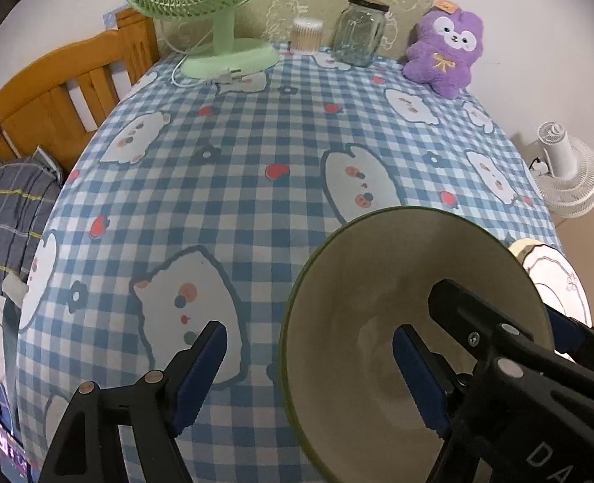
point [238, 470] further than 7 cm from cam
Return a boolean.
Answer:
True
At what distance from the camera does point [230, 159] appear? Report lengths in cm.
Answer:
Around 24.0 cm
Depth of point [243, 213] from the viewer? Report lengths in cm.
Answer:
Around 21.1 cm
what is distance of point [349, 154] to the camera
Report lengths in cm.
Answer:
Around 26.0 cm
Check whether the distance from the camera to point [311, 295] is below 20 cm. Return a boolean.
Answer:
True
